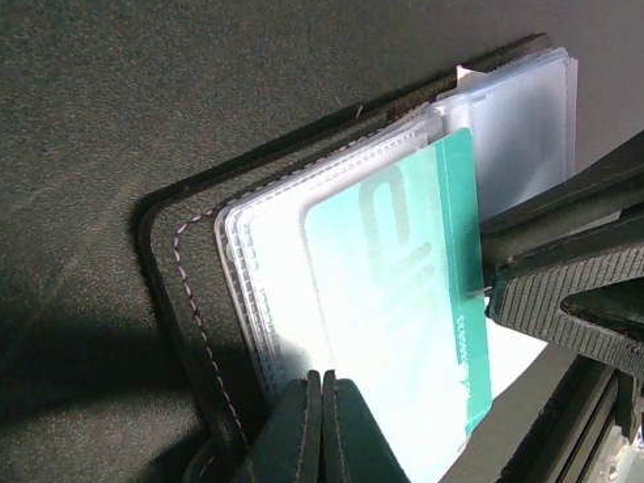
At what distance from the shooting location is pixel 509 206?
0.489 ft

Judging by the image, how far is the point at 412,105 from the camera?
117 mm

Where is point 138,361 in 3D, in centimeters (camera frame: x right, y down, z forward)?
(-2.7, 1.8, 7.7)

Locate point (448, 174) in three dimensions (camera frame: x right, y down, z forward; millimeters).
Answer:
(28, -15, 115)

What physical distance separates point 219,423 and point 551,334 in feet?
0.270

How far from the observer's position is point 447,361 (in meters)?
0.128

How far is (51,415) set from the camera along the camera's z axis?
6.8 cm

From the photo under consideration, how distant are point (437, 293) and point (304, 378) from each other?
0.145ft

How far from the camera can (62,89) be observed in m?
0.063

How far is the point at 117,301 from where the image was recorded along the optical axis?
7.3 cm

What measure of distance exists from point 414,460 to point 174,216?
0.281ft

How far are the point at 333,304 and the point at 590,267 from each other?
2.43 inches

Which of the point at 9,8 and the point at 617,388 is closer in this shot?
the point at 9,8

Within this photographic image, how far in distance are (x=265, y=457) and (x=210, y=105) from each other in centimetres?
5.1

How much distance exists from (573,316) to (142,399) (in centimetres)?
9.8

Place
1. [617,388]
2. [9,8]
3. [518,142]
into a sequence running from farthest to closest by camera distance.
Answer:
[617,388] → [518,142] → [9,8]

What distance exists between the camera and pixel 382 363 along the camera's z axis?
0.108 meters

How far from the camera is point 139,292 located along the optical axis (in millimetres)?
75

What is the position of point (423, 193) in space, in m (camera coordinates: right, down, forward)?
(0.022, -0.010, 0.110)

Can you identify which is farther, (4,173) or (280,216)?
(280,216)

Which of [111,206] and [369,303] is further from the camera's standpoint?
[369,303]

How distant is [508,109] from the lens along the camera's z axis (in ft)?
0.454

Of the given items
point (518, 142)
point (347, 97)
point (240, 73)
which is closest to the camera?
point (240, 73)
